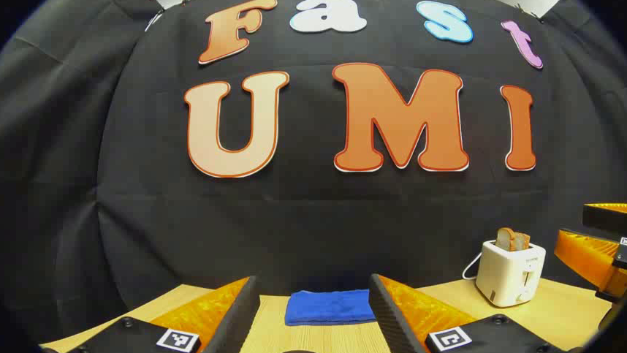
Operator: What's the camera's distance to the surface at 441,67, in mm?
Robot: 506
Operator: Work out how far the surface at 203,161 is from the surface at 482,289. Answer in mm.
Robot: 820
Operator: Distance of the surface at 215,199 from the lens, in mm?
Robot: 522
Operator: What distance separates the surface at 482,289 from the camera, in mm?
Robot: 430
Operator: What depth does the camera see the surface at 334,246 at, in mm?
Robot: 521
